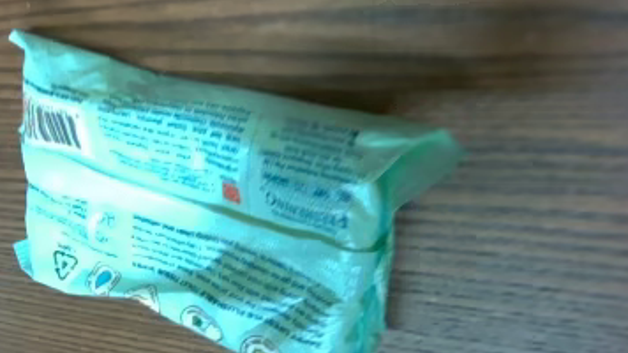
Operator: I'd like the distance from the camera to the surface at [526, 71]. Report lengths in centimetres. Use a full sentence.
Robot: Looking through the camera, the surface at [526, 71] is about 13.7 cm away.
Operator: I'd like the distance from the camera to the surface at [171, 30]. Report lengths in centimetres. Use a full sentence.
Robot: Looking through the camera, the surface at [171, 30] is about 15.6 cm away.
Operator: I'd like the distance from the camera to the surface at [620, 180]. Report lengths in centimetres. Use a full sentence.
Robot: Looking through the camera, the surface at [620, 180] is about 14.0 cm away.
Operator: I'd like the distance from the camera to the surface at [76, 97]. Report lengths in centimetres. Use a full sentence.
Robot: Looking through the camera, the surface at [76, 97] is about 14.3 cm away.
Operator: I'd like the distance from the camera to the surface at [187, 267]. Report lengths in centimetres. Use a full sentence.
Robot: Looking through the camera, the surface at [187, 267] is about 15.3 cm away.
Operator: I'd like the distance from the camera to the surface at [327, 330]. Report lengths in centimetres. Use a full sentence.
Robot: Looking through the camera, the surface at [327, 330] is about 13.8 cm away.
